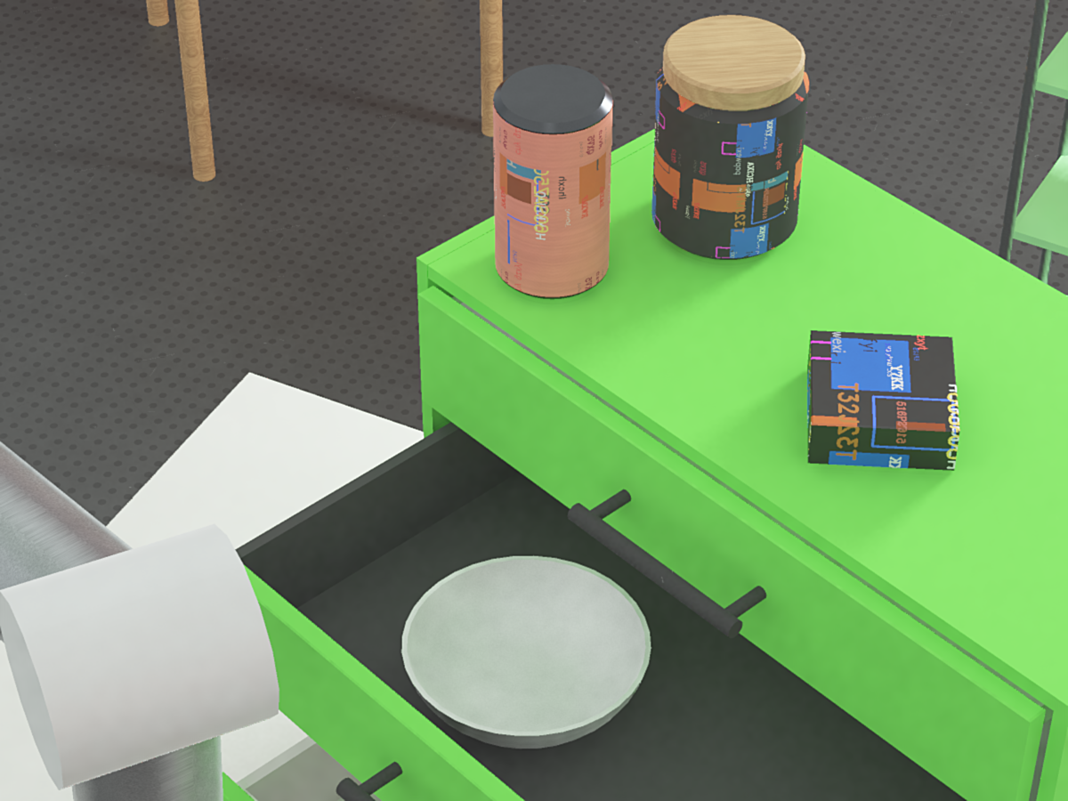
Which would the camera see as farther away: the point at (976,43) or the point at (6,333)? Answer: point at (976,43)
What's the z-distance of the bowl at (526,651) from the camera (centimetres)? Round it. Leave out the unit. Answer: 151
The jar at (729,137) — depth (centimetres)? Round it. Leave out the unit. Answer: 144
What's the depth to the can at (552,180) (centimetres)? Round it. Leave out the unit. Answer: 141
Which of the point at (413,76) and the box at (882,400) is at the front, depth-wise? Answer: box at (882,400)
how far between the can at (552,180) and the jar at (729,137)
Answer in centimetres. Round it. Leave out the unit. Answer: 11
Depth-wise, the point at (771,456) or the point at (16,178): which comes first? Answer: point at (771,456)
